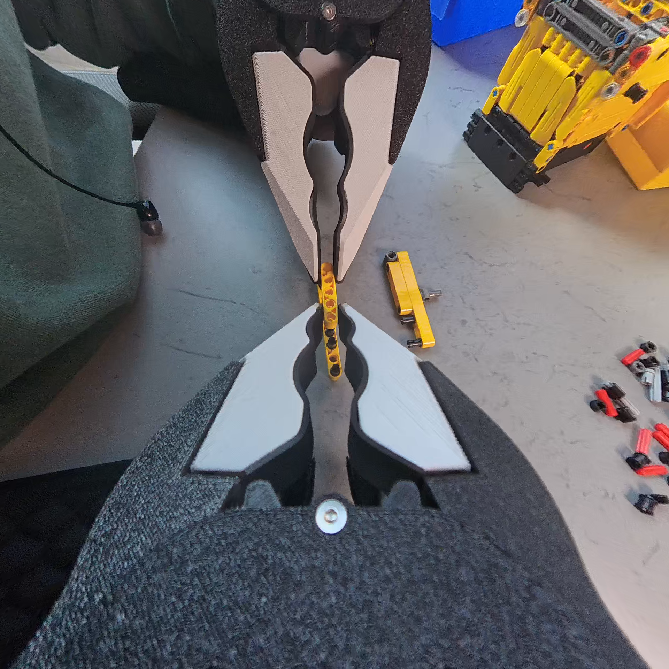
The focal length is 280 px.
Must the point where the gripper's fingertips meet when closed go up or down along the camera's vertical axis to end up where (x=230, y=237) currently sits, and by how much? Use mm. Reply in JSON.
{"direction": "up", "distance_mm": 54}

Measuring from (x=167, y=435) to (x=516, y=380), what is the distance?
0.190m

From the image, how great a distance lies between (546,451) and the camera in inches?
6.41

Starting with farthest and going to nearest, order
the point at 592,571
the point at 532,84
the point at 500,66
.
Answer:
the point at 500,66 → the point at 532,84 → the point at 592,571

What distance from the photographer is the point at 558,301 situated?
0.200 meters

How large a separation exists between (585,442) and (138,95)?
420 millimetres

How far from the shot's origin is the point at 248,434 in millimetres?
71

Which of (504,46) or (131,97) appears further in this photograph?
(504,46)

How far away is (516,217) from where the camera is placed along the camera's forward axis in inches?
8.89

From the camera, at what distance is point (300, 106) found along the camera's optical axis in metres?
0.128

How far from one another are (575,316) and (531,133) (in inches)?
5.49

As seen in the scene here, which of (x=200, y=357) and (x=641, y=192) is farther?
(x=641, y=192)

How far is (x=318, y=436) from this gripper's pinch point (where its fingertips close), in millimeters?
72

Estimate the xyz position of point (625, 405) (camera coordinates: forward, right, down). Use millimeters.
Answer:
(171, 178, 43)

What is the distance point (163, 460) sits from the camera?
0.065 meters

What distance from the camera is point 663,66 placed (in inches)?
6.33

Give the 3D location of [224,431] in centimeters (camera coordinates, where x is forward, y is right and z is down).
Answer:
(7.1, -2.8, 2.5)

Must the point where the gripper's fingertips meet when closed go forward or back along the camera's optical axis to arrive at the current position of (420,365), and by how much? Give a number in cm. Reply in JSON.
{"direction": "back", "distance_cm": 5.8}

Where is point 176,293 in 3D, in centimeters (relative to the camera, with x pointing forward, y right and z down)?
(18.1, -10.2, -2.7)

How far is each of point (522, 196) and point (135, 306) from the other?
0.304 meters

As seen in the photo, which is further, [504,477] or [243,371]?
[243,371]

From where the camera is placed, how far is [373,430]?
0.072 m

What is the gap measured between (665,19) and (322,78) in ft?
0.644

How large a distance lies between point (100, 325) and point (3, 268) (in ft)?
0.202

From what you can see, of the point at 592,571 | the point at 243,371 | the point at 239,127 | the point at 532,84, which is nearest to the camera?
the point at 243,371

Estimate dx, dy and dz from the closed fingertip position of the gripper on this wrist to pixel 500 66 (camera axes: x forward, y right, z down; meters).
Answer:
(0.148, 0.177, -0.273)

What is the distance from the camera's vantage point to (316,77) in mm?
146
